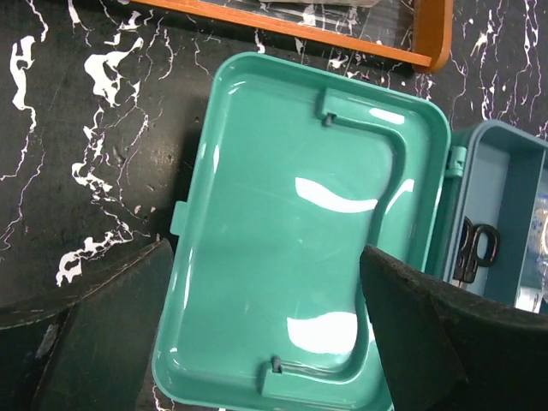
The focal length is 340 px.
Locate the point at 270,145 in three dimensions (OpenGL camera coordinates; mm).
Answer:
(2, 41, -224)

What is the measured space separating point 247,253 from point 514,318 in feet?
0.553

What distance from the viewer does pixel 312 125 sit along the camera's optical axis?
0.228 meters

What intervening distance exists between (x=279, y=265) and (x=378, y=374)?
0.100 metres

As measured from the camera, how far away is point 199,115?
0.915 ft

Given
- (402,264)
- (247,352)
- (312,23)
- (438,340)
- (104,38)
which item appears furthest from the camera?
(312,23)

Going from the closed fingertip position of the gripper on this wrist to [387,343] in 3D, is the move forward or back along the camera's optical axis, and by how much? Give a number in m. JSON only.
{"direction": "back", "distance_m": 0.037}

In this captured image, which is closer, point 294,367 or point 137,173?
point 294,367

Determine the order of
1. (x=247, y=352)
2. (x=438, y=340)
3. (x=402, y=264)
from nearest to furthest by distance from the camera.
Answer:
(x=438, y=340) < (x=402, y=264) < (x=247, y=352)

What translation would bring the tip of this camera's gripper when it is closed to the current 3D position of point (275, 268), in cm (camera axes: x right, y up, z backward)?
(0.7, -2.2, -7.7)

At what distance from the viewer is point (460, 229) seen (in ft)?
0.693

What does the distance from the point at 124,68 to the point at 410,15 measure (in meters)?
0.291

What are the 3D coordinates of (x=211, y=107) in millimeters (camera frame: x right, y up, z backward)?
(-34, 60, -200)

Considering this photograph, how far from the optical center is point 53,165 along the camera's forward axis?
244 millimetres

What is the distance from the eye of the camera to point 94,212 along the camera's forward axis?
255 mm

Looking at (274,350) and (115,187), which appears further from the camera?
(115,187)

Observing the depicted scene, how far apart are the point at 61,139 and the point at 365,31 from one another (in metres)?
0.291

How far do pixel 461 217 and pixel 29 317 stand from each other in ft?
0.739

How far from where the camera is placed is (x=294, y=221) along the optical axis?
228mm

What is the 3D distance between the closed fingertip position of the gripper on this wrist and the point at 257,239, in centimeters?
7.5

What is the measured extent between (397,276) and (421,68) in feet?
0.997

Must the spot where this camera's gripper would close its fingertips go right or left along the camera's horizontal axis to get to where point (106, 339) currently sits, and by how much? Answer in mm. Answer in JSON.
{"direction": "left", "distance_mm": 42}

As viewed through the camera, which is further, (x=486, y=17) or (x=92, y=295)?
(x=486, y=17)

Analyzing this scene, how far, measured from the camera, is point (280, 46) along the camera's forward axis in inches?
11.82

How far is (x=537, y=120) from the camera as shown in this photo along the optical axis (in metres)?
0.427

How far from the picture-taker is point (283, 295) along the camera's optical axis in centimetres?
22.7

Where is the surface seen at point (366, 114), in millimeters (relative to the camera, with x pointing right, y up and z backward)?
(67, 63, -225)
